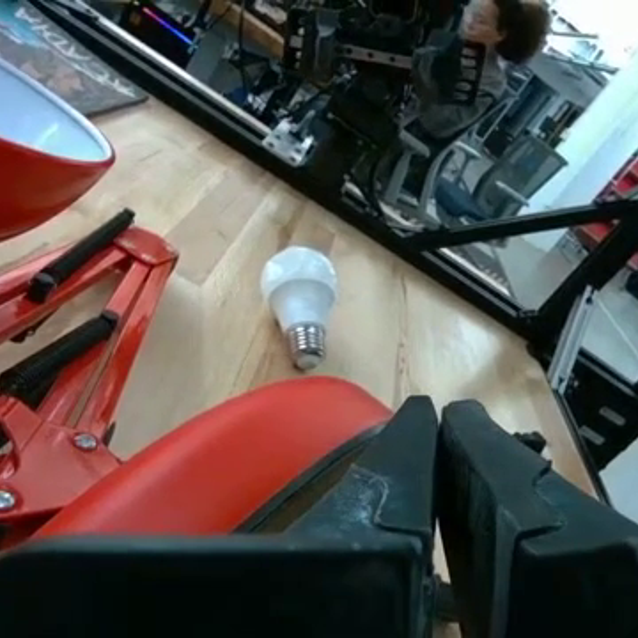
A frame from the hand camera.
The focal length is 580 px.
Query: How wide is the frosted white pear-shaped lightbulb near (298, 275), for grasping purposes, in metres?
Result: Maybe 0.051 metres.
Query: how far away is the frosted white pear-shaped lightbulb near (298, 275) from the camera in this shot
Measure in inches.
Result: Looks like 16.7 inches.
